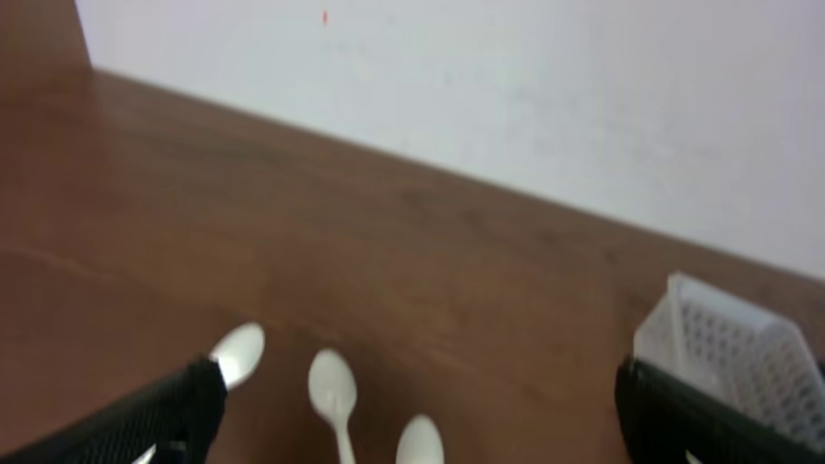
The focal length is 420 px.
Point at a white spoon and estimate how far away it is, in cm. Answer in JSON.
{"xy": [333, 393], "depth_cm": 33.7}
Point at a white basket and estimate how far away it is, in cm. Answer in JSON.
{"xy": [731, 348], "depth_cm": 42.6}
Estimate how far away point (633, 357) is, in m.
0.451
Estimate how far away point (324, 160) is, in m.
0.589
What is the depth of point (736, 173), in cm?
57.3
